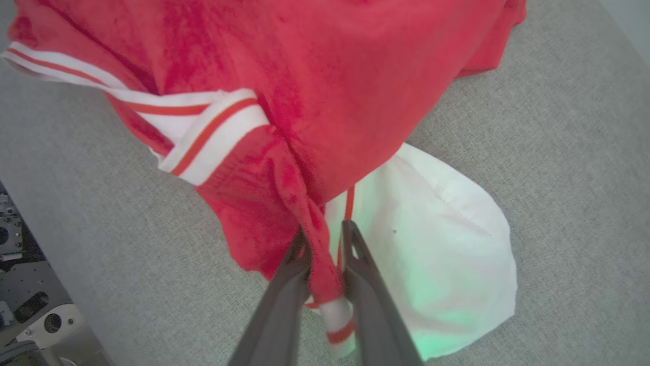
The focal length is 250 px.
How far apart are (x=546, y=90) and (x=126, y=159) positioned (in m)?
0.287

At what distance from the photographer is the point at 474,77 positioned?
0.534 ft

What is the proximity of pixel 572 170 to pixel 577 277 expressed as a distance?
0.231ft

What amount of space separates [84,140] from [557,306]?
1.075 feet

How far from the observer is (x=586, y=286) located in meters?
0.153

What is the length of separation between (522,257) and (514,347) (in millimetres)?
56

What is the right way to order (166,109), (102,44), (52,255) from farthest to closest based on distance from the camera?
(52,255) → (102,44) → (166,109)

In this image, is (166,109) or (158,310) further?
(158,310)

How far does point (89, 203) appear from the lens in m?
0.159

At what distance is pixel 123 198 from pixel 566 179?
0.290 metres

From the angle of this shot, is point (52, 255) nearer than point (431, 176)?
No

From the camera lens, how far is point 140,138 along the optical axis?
0.404 feet

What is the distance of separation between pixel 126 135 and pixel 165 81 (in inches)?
2.71

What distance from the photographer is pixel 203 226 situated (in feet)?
0.510

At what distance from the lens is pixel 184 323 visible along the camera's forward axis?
154 mm

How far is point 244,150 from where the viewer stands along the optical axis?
95 mm

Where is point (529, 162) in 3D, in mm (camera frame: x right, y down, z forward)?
(132, -26, 158)

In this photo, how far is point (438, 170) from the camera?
0.135m

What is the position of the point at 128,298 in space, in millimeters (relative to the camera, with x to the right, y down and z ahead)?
(-125, 61, 154)

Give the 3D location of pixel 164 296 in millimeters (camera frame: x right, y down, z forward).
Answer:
(-101, 59, 154)

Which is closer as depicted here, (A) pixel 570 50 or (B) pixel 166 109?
(B) pixel 166 109

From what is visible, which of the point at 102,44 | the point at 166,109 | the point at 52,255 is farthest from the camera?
the point at 52,255

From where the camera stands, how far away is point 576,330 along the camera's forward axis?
0.150 m
